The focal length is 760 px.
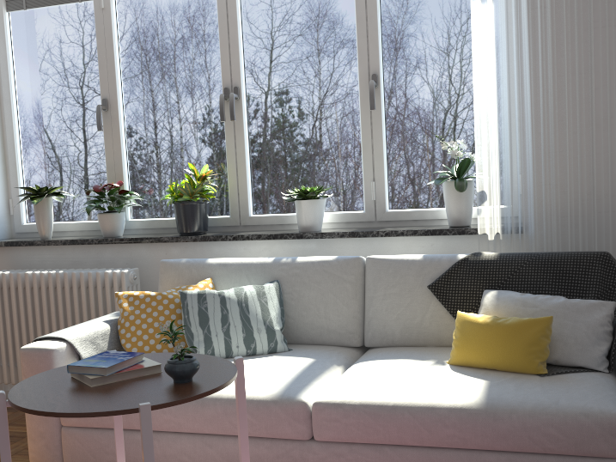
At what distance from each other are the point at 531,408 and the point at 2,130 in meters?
3.56

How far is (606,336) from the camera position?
2.79 metres

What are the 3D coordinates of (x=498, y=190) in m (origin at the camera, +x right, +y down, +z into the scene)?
(0.87, -0.19, 3.44)

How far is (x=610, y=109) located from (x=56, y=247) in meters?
2.97

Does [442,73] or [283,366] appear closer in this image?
[283,366]

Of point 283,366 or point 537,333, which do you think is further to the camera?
point 283,366

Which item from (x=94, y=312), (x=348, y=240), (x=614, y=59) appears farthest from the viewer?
(x=94, y=312)

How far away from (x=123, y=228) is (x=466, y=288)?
2028 mm

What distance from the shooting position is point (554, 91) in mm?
3326

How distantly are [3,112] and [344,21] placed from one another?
2.15 m

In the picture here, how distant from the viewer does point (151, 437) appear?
1835 millimetres

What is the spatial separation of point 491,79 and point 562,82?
0.31 metres

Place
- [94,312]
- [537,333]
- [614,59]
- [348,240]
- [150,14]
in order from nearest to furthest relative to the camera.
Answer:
[537,333] → [614,59] → [348,240] → [94,312] → [150,14]

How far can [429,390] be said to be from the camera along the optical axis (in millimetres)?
2624

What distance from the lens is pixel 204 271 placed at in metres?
3.63

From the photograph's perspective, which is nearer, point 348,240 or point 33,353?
point 33,353

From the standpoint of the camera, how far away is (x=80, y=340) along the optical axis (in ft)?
10.3

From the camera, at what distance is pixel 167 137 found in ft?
14.1

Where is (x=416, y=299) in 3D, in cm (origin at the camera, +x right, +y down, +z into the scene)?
(47, 29, 326)

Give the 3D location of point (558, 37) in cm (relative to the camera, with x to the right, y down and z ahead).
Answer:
(108, -84, 328)

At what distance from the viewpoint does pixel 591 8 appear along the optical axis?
10.6 ft

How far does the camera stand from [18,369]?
4.18 meters

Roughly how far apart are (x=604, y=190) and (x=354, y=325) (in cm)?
124
